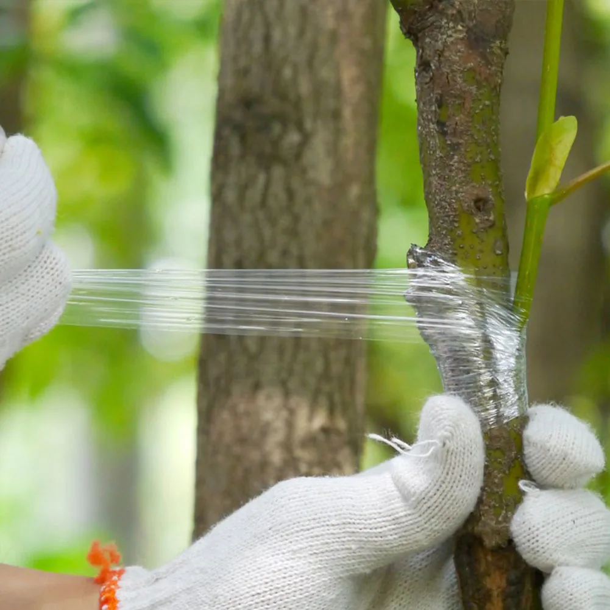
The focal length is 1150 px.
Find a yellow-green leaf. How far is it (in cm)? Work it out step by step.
Position in the image: (551, 157)
Edge pixels: (528, 200), (569, 116)
Span in the image = sqrt((569 - 528)^2 + (200 - 116)^2) = 93 px
True span: about 2.8 cm
Distance = focal length * true span / span in the image = 1150 * 2.8 / 93 = 34.6 cm
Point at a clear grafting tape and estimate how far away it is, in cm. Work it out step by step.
Position in the image: (329, 312)
Edge pixels: (76, 283), (523, 342)
Span in the image = sqrt((523 - 76)^2 + (342 - 283)^2) = 451 px
True span: about 16.2 cm
Distance = focal length * true span / span in the image = 1150 * 16.2 / 451 = 41.3 cm
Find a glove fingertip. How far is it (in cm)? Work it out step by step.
Position in the image: (560, 448)
Edge pixels: (529, 409), (587, 481)
Span in the image = sqrt((587 - 529)^2 + (481 - 409)^2) = 92 px
True span: about 2.7 cm
Distance = focal length * true span / span in the image = 1150 * 2.7 / 92 = 33.8 cm
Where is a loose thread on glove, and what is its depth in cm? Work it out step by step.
Position in the image: (406, 446)
Edge pixels: (367, 436), (439, 446)
Span in the image = sqrt((439 - 367)^2 + (446 - 436)^2) = 73 px
True span: about 2.2 cm
Distance = focal length * true span / span in the image = 1150 * 2.2 / 73 = 34.7 cm
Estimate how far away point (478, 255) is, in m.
0.351
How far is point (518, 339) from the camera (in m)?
0.358
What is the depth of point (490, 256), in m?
0.352
